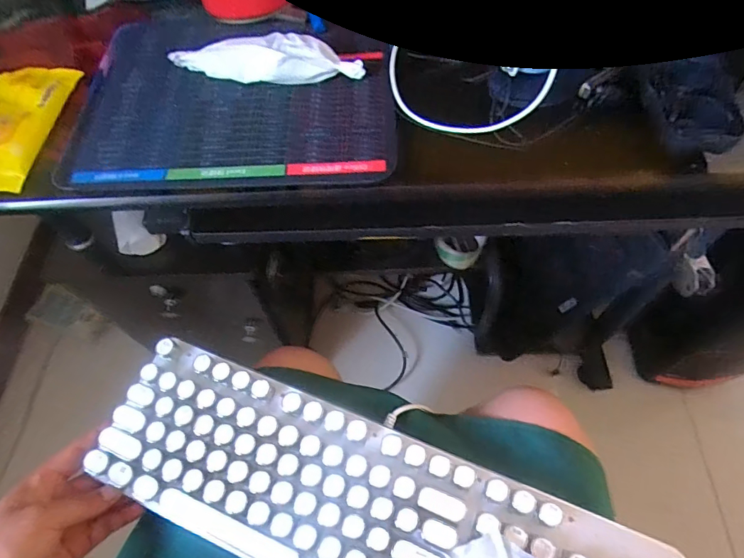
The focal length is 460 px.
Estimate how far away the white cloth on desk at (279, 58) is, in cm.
38.3
